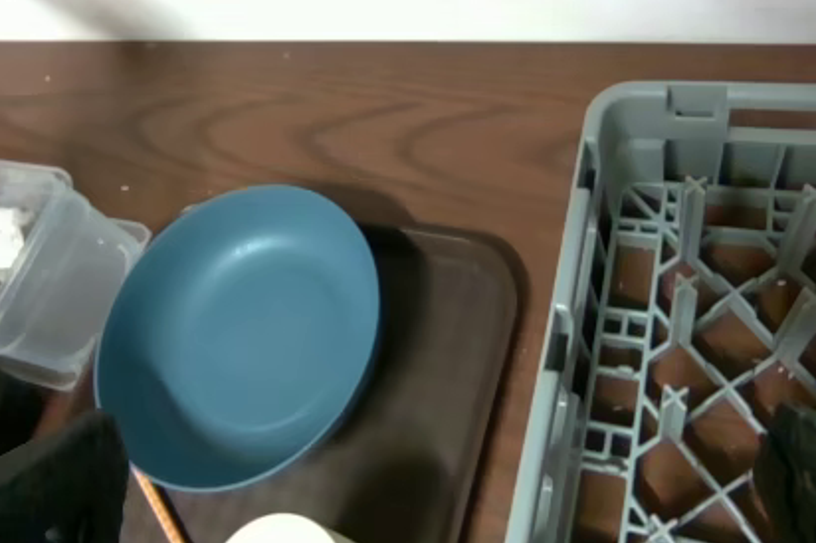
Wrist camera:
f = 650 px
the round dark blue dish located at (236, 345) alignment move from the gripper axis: 0.140m to the left; 0.194m down.
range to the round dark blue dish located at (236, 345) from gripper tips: 0.387m.
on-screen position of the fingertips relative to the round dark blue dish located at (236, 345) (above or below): Below.
